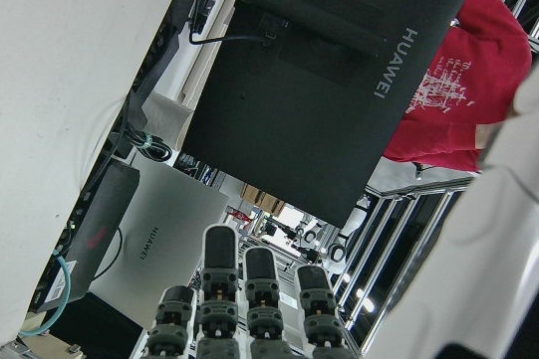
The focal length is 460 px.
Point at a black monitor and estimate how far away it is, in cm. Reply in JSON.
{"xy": [319, 98], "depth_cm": 71.7}
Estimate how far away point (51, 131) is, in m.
0.445
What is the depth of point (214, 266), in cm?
20.3
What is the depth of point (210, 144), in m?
0.785
